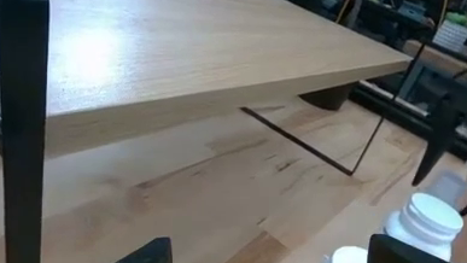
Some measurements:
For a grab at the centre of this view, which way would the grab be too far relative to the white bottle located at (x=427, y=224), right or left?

Left

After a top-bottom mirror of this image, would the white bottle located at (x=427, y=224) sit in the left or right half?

Right

